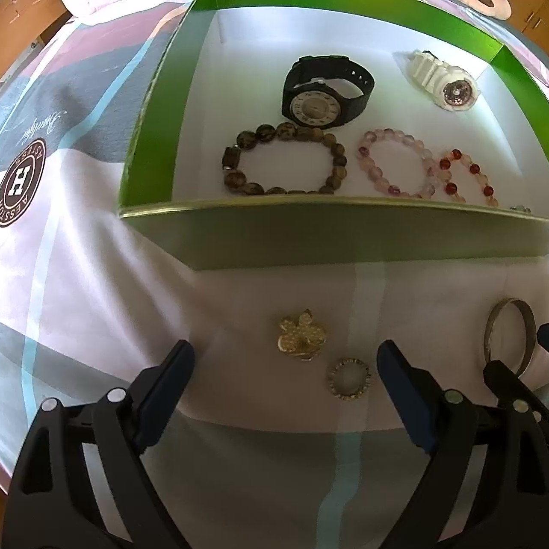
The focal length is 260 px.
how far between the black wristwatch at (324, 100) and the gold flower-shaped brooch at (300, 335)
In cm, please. 12.5
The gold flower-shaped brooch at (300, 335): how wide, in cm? 2.1
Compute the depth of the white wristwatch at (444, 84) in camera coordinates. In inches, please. 5.3
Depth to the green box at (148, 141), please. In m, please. 0.067
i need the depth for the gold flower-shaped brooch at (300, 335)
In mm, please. 115
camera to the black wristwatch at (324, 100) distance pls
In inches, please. 4.8
